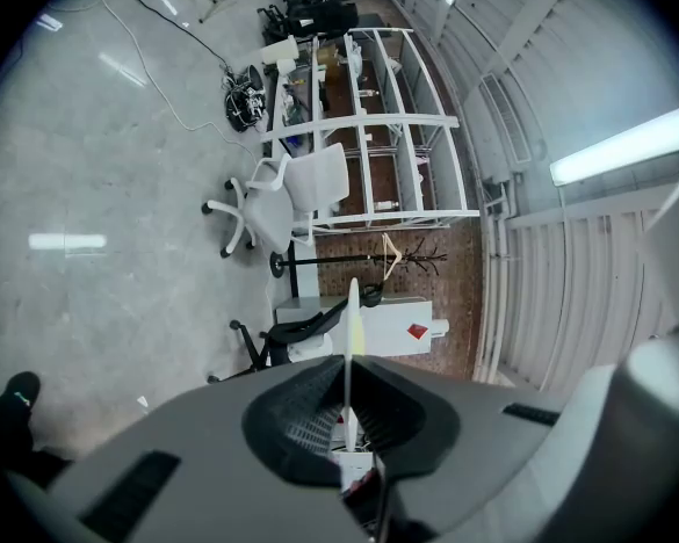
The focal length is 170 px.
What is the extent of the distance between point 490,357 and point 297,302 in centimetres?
236.8

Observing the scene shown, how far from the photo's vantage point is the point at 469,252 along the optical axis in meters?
1.794

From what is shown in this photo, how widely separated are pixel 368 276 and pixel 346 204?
844mm

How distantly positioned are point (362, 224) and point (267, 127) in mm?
1401

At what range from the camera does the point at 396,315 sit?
54.64 inches

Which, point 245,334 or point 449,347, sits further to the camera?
point 449,347

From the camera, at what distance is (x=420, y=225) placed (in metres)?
1.766

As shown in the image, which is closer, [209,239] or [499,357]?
[209,239]

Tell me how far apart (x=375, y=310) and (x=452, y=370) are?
1.649 meters

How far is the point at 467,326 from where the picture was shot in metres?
1.857

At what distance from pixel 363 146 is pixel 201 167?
1.236 m

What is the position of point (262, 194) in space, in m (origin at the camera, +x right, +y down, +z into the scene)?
(-0.392, -0.393, 0.812)

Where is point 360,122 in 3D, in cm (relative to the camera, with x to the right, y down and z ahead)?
(17.6, -131.7, 125.4)

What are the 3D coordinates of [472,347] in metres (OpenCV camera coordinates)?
(1.751, 1.016, 1.863)

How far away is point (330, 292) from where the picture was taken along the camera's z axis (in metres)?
2.018

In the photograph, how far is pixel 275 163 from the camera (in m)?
0.873

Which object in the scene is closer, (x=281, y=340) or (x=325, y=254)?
(x=281, y=340)

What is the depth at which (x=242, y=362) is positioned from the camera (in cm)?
102.5

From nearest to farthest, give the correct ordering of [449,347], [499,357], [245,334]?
[245,334] → [499,357] → [449,347]

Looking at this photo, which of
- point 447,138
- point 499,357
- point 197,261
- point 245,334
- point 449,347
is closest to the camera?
point 197,261

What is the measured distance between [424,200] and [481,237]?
2.852ft

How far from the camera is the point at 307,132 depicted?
4.342ft

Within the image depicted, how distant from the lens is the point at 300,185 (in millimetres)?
1023
